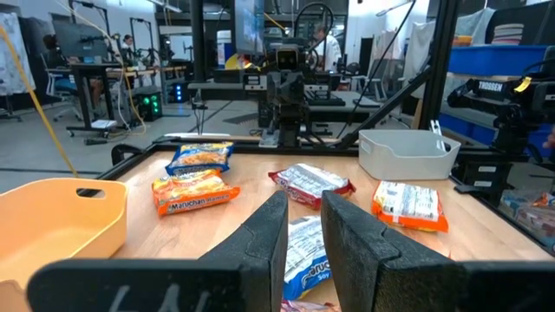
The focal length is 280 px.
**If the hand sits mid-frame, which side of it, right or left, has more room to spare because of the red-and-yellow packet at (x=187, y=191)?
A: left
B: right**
B: right

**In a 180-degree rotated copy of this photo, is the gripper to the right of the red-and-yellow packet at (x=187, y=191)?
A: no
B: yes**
A: no

